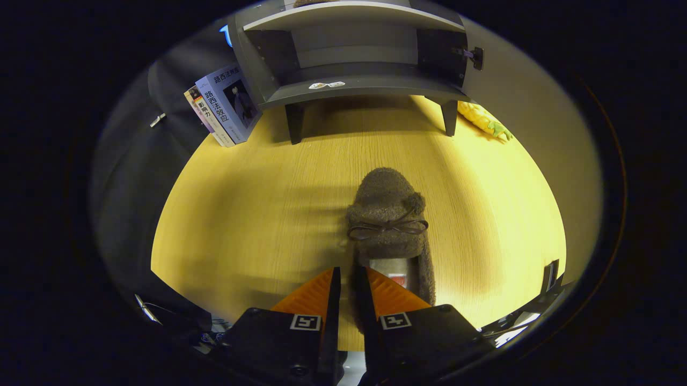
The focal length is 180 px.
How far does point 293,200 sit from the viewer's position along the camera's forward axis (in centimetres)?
27.8

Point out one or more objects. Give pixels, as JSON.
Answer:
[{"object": "fuzzy brown slipper", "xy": [387, 214]}, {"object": "shoe cabinet", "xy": [354, 59]}]

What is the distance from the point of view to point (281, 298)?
0.199 meters

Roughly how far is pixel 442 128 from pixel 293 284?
47.0 cm

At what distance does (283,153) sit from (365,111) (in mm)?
237

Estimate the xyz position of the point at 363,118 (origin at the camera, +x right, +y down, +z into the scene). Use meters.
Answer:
(0.036, -0.224, 0.377)

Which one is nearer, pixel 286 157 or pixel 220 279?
pixel 220 279

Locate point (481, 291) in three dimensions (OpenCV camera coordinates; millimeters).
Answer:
(208, 164, 175)

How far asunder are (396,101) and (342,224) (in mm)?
427

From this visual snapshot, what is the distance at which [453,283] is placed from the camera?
0.629 feet

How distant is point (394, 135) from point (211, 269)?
0.472 meters

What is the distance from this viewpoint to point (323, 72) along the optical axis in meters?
0.252

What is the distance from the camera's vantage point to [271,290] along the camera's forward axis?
205 millimetres

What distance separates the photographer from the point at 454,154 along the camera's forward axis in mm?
305

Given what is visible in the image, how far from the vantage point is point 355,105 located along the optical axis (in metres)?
0.411

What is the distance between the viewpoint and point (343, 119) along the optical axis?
37.8 centimetres

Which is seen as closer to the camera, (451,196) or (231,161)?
(451,196)
